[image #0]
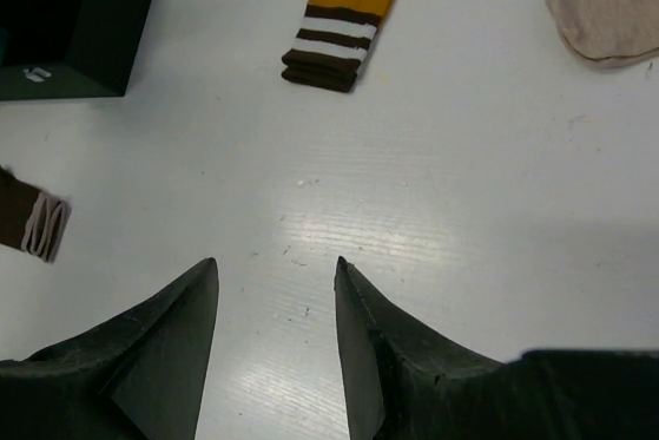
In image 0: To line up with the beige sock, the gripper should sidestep right.
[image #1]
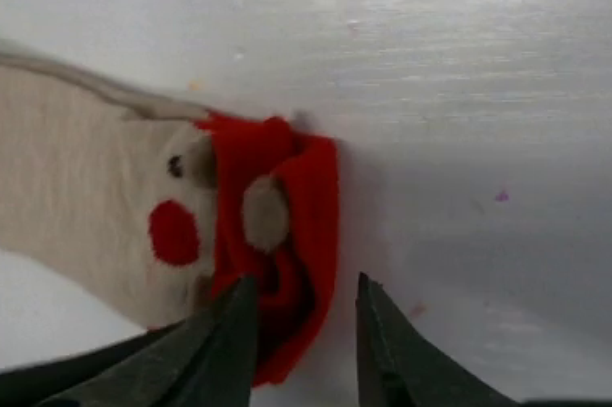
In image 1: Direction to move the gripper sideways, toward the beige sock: left.
